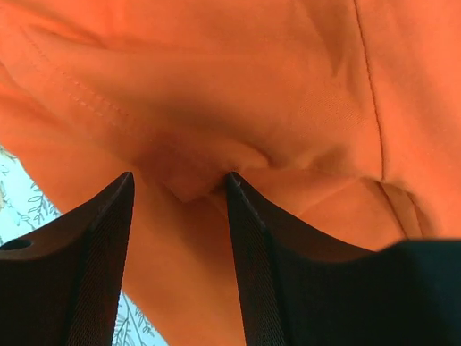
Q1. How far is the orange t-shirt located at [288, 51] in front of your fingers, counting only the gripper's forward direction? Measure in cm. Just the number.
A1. 2.7

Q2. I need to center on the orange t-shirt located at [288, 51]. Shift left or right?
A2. right

